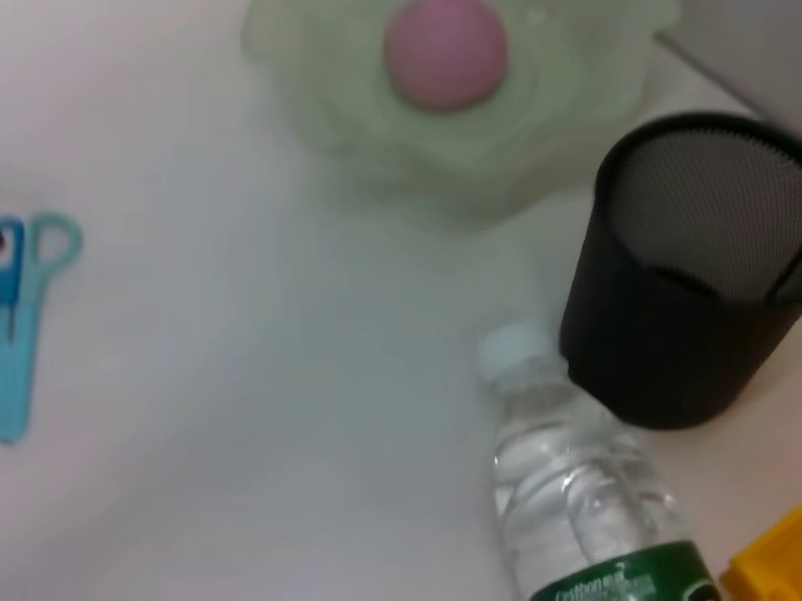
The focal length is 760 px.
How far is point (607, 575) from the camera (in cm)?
24.1
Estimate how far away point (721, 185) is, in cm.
29.1
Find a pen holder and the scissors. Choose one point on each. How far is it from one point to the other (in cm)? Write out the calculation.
Pen holder: at (691, 276), depth ≈ 33.4 cm
Scissors: at (19, 314), depth ≈ 35.3 cm
Offset across the image ≈ 30.3 cm
Depth offset = 35.3 − 33.4 = 1.9 cm
Distance = √(offset across the image² + depth offset²) = √(30.3² + 1.9²) = 30.4 cm
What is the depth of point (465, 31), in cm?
38.5
